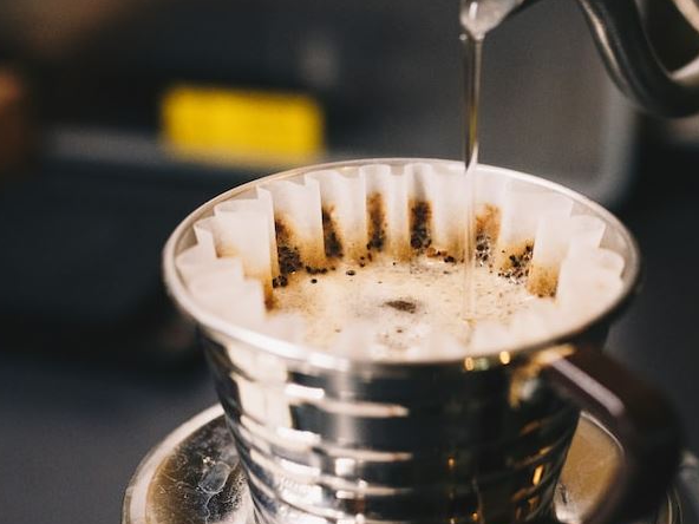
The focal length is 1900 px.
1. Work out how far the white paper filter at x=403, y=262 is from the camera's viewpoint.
Approx. 46.6 centimeters
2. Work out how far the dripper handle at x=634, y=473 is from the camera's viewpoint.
Approx. 37.5 centimeters
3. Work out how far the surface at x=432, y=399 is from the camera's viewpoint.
Approx. 38.6 centimeters
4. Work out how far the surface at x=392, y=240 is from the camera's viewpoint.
Approx. 46.5 centimeters
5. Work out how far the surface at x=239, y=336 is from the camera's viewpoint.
Approx. 38.2 centimeters
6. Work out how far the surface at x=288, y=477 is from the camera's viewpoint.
Approx. 40.8 centimeters
